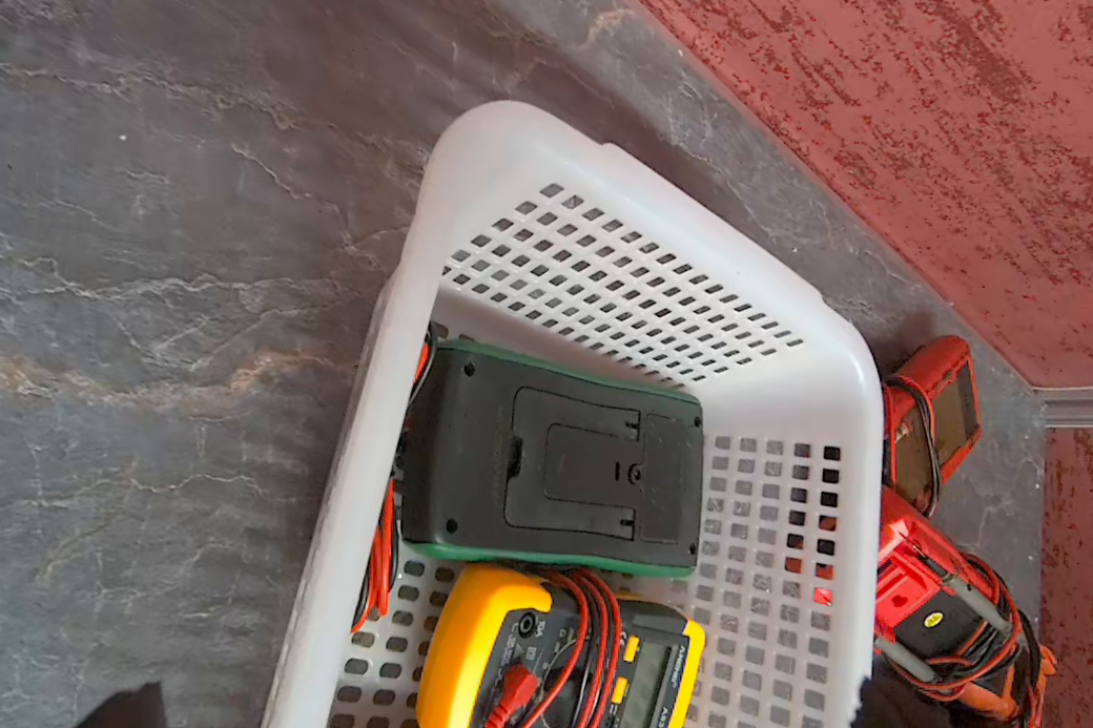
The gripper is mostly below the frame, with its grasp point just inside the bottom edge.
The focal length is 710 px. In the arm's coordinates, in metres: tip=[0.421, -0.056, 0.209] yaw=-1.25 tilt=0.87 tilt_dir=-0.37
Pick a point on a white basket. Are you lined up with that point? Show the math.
White basket: pixel (562, 256)
Where the gripper would land if lowered straight down: (171, 549)
Gap right in the picture ≈ 0.118 m
Gap up in the picture ≈ 0.101 m
Picture right, in the arm's axes = (cos(yaw), sin(yaw)) = (cos(-1.25), sin(-1.25)) = (0.315, -0.949)
Picture up, in the arm's axes = (-sin(yaw), cos(yaw)) = (0.949, 0.315)
Move = gap right * picture right + gap up * picture up = 0.118 * (0.315, -0.949) + 0.101 * (0.949, 0.315) = (0.133, -0.080) m
Target = tip + move = (0.421, -0.056) + (0.133, -0.080) = (0.554, -0.136) m
Distance to move = sqrt(0.133^2 + (-0.080)^2) = 0.155 m
Lined up (within 0.02 m)? 0.155 >= 0.02, so no
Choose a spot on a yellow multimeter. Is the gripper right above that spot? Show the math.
Yellow multimeter: pixel (507, 624)
Where the gripper would land if lowered straight down: (171, 549)
Gap right in the picture ≈ 0.108 m
Gap up in the picture ≈ -0.028 m
Picture right, in the arm's axes = (cos(yaw), sin(yaw)) = (cos(-1.25), sin(-1.25)) = (0.315, -0.949)
Picture up, in the arm's axes = (-sin(yaw), cos(yaw)) = (0.949, 0.315)
Move = gap right * picture right + gap up * picture up = 0.108 * (0.315, -0.949) + (-0.028) * (0.949, 0.315) = (0.007, -0.111) m
Target = tip + move = (0.421, -0.056) + (0.007, -0.111) = (0.428, -0.167) m
Distance to move = sqrt(0.007^2 + (-0.111)^2) = 0.111 m
Lined up (within 0.02 m)? 0.111 >= 0.02, so no
